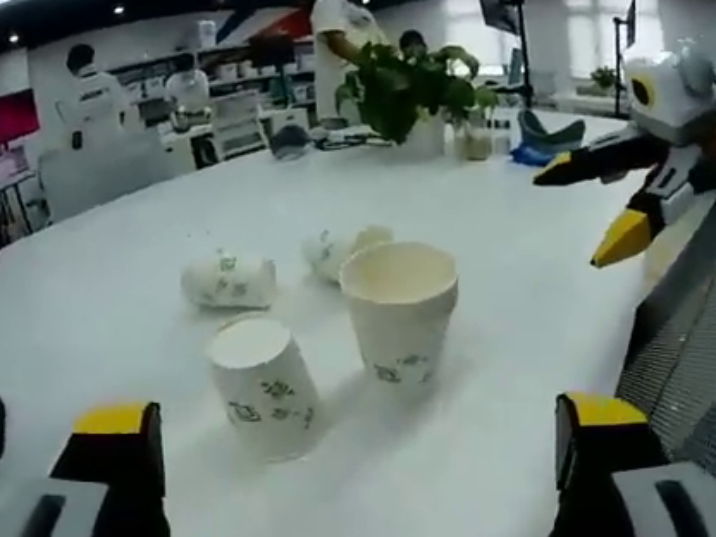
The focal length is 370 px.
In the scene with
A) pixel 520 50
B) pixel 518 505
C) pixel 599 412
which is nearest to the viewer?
pixel 599 412

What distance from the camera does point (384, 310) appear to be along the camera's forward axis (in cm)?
20.6

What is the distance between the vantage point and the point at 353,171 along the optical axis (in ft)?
2.804

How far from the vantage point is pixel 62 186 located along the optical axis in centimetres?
85.5

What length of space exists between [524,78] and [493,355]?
2.231 m

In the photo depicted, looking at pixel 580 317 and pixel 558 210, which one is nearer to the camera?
pixel 580 317

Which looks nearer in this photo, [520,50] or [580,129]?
[580,129]

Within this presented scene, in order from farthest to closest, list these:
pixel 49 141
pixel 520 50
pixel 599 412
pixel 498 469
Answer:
pixel 49 141 > pixel 520 50 > pixel 498 469 > pixel 599 412

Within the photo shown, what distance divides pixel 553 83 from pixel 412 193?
434.9cm

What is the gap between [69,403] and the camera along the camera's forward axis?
263mm

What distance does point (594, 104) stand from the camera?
265.8 cm

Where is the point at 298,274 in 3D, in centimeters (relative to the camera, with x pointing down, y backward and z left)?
(0.8, -45.1, 7.4)

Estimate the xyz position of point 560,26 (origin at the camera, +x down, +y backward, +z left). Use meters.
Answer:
(-3.264, -3.655, -2.843)

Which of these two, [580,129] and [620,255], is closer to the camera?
[620,255]

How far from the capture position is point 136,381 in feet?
0.974

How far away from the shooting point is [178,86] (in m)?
3.510

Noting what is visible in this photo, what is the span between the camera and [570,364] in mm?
262

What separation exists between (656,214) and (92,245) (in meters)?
0.904

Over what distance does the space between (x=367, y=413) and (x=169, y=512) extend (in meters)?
0.165

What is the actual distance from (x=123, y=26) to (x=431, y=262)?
5.919 meters

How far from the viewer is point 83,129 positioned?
1.718 m

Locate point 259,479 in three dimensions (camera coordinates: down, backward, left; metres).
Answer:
(0.145, -0.212, 0.066)

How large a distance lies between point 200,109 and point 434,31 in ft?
12.239
